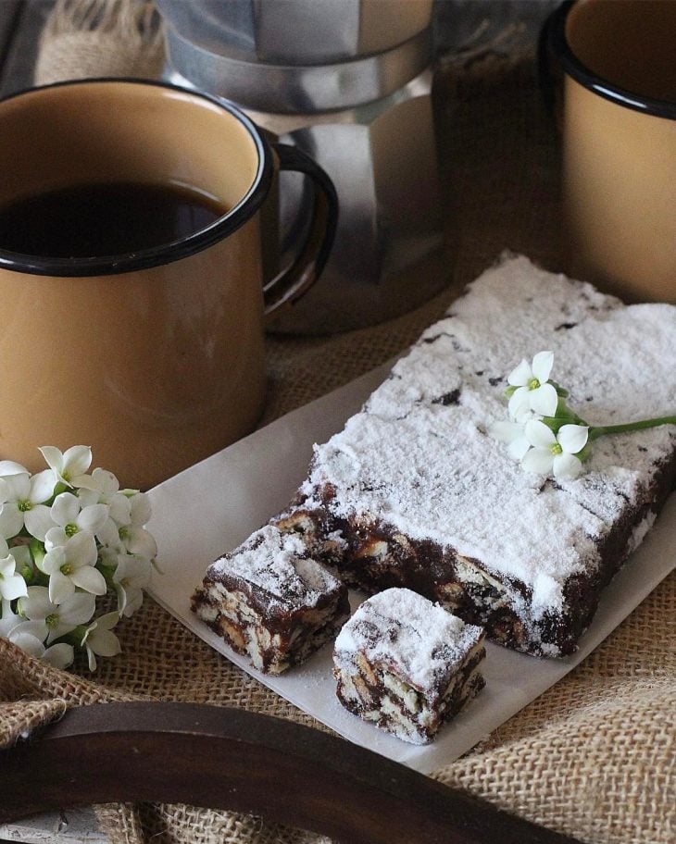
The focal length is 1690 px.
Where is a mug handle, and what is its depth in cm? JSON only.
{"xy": [315, 236], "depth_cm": 52.4}
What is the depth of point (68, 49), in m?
0.635
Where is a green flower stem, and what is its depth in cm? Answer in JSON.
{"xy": [630, 427], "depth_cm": 47.8}
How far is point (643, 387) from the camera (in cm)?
49.5
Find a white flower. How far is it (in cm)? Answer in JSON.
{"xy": [57, 612], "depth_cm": 44.1}
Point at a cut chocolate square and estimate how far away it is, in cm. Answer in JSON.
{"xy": [272, 600], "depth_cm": 43.6}
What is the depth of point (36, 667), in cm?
43.1
